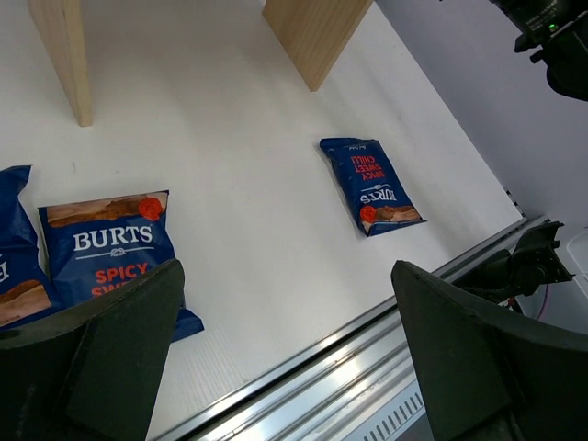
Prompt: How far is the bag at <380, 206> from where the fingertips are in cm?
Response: That's about 44.4 centimeters.

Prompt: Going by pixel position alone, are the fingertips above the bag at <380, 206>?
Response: No.

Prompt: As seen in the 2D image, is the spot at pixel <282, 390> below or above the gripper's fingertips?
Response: In the 2D image, the spot at pixel <282, 390> is below the gripper's fingertips.

